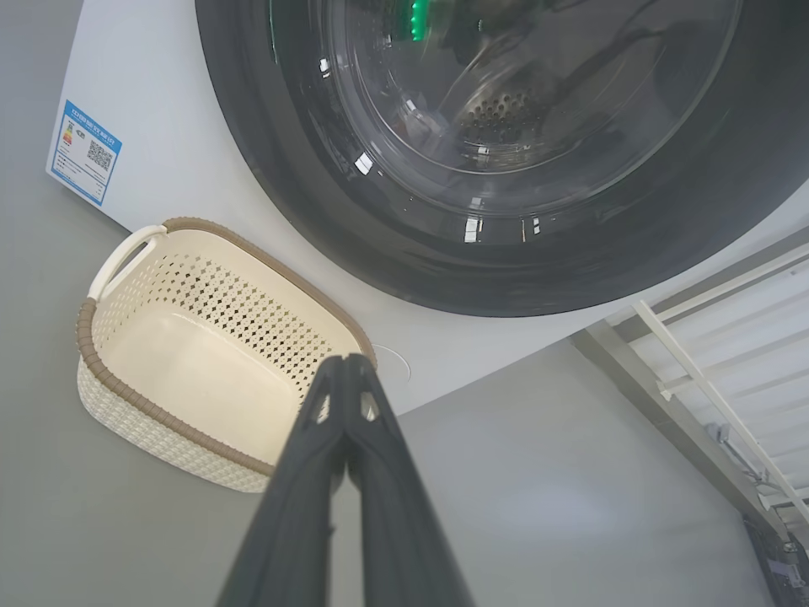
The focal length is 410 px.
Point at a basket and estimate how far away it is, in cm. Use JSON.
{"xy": [208, 331], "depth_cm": 53.8}
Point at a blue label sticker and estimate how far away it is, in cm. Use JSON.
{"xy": [88, 148], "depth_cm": 43.5}
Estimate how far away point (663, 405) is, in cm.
128.1
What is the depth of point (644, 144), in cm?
32.1
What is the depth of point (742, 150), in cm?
28.6
